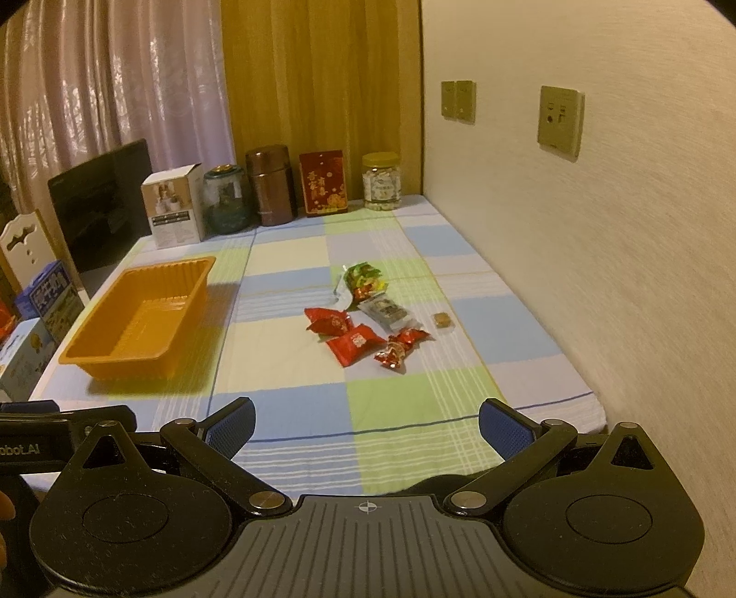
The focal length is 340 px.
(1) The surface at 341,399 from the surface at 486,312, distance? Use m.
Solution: Close to 0.263 meters.
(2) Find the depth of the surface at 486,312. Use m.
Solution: The camera is 0.504 meters from the surface at 486,312.
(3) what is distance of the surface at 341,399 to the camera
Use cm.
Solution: About 39.0 centimeters.
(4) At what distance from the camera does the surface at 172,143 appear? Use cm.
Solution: That's 138.5 centimeters.
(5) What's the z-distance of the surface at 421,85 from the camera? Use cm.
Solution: 75.6 centimeters from the camera.
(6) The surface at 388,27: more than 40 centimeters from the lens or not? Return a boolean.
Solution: True
